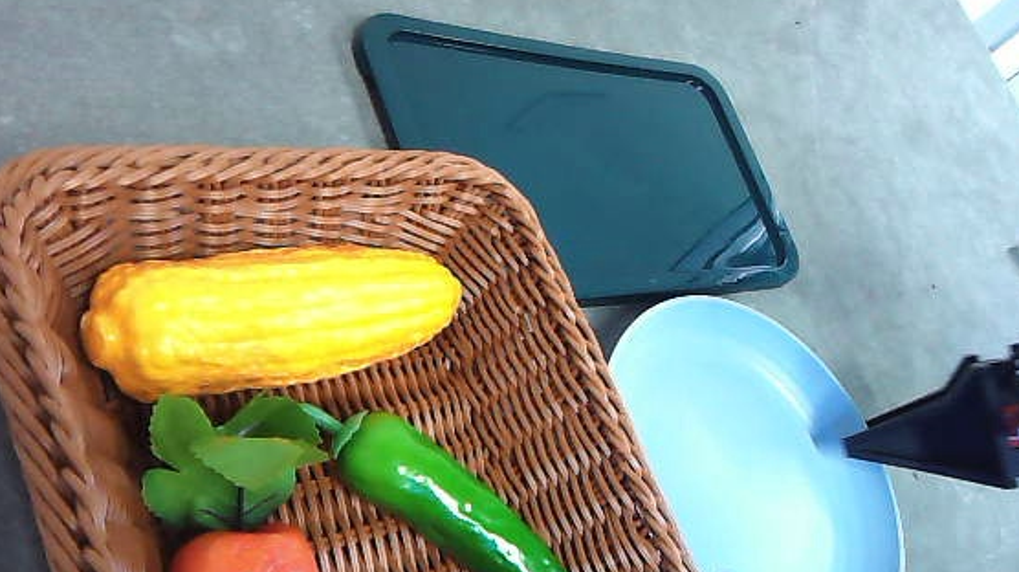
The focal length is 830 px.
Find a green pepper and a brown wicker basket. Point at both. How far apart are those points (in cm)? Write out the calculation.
Green pepper: at (389, 461), depth ≈ 28.7 cm
Brown wicker basket: at (512, 391), depth ≈ 34.5 cm
Offset across the image ≈ 4.6 cm
Depth offset = 34.5 - 28.7 = 5.8 cm
Distance = √(offset across the image² + depth offset²) = √(4.6² + 5.8²) = 7.4 cm
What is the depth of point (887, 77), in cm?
76.3
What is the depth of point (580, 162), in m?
0.468
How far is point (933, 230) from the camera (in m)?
0.690
